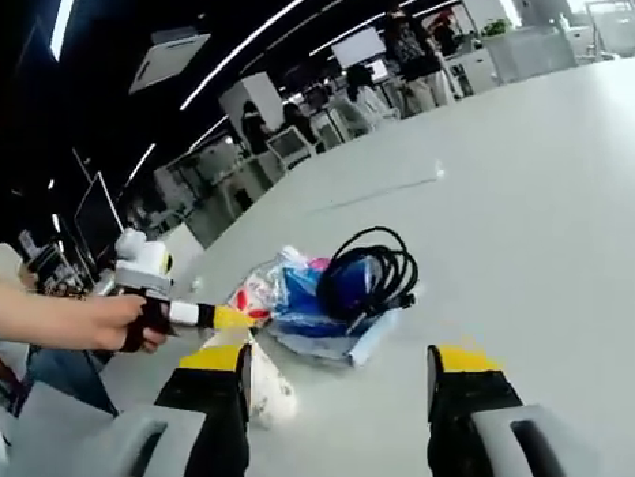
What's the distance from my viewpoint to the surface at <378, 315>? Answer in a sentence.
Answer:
The surface at <378, 315> lies at roughly 0.24 m from the camera.
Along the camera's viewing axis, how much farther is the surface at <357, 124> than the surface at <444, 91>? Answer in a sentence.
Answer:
Behind the surface at <444, 91>, at a greater camera distance, sits the surface at <357, 124>, by 0.43 m.
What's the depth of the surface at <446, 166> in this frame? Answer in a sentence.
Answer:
The surface at <446, 166> has a depth from the camera of 0.46 m.
